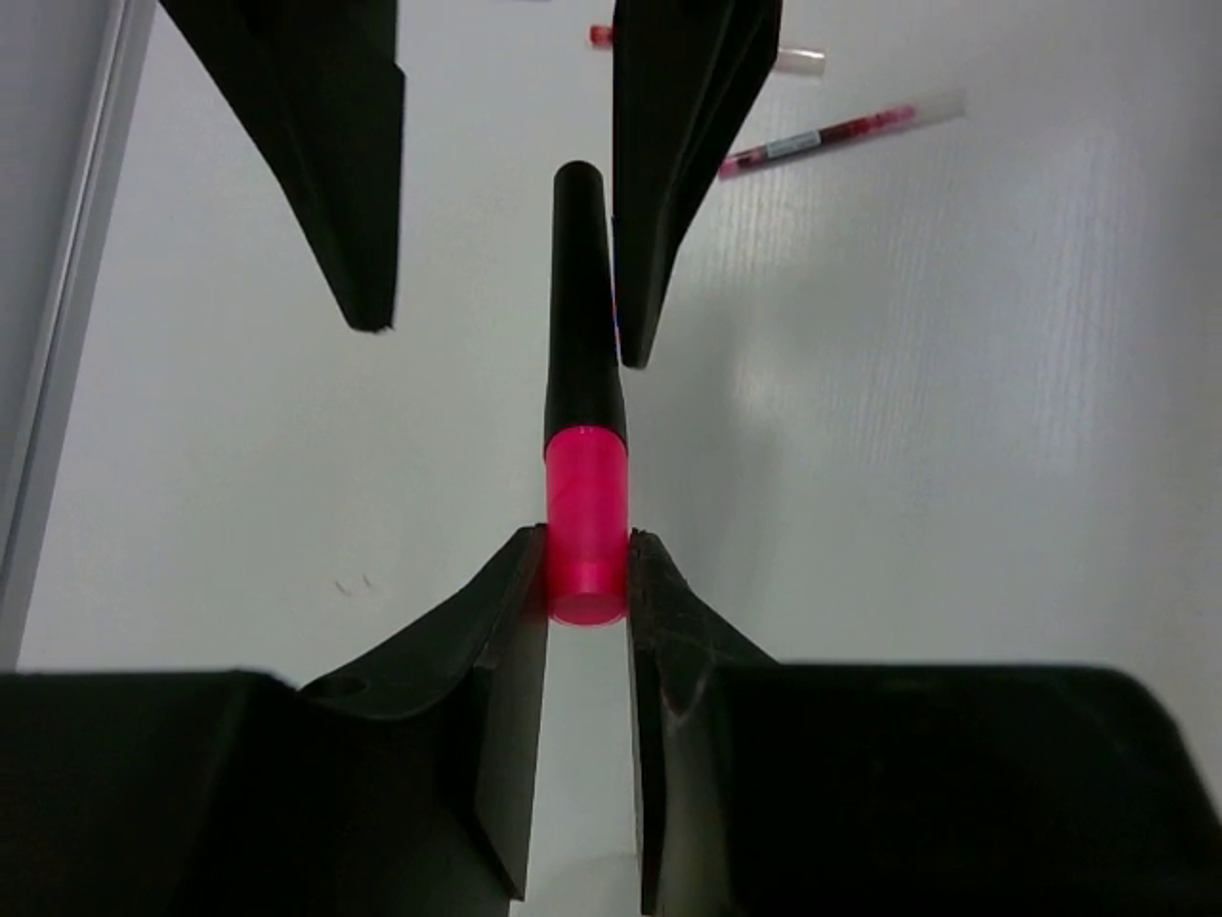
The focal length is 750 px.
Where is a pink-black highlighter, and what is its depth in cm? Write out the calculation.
Pixel: (583, 409)
Edge pixels: (547, 394), (621, 394)
Apparent size = 621 - 547 = 74 px
Actual size ~ 1.5 cm
Distance from the camera = focal length * actual size / apparent size = 750 * 1.5 / 74 = 15.2 cm
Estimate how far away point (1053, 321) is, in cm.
39.6
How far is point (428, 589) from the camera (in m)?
0.439
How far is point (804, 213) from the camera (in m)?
0.424
